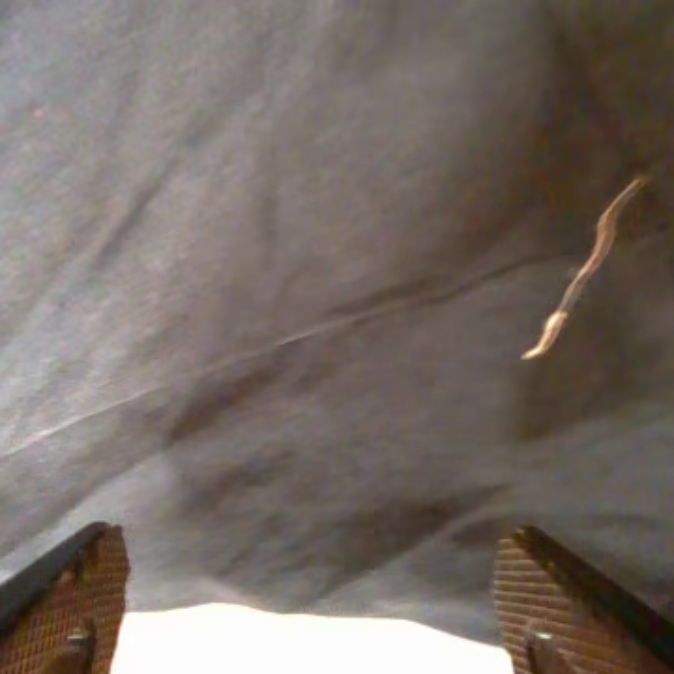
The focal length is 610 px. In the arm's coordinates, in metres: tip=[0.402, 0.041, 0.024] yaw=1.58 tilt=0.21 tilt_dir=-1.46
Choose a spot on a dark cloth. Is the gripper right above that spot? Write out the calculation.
Dark cloth: at (154, 244)
Going straight down, the gripper lands at: (342, 442)
Error right in the image ≈ -0.037 m
Error up in the image ≈ 0.038 m
Image right, in the arm's axes = (cos(yaw), sin(yaw)) = (cos(1.58), sin(1.58)) = (-0.009, 1.000)
Image up, in the arm's axes = (-sin(yaw), cos(yaw)) = (-1.000, -0.009)
Move = error right · image right + error up · image up = -0.037 · (-0.009, 1.000) + 0.038 · (-1.000, -0.009) = (-0.038, -0.037) m
Goal = tip + move = (0.402, 0.041) + (-0.038, -0.037) = (0.364, 0.004) m
Length of the move = √((-0.038)² + (-0.037)²) = 0.053 m
Lined up (within 0.02 m)? 0.053 ≥ 0.02, so no
